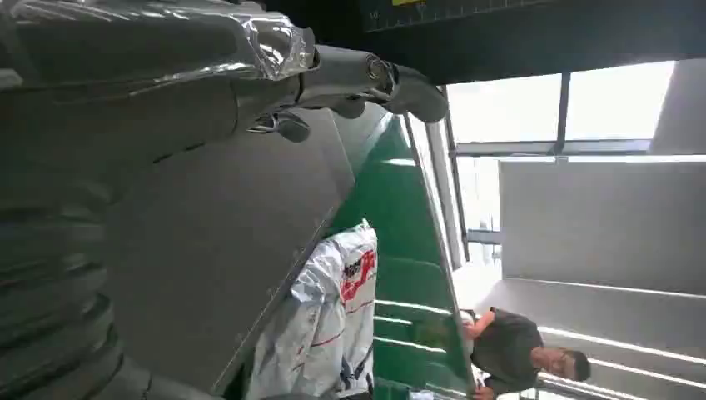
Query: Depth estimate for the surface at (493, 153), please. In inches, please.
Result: 131.0 in
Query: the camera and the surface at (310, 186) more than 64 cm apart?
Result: no
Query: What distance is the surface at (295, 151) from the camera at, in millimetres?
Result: 390 mm
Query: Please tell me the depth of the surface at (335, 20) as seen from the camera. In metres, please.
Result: 0.315 m
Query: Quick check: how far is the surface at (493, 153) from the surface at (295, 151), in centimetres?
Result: 324.4 cm
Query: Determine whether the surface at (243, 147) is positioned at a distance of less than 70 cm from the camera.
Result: yes
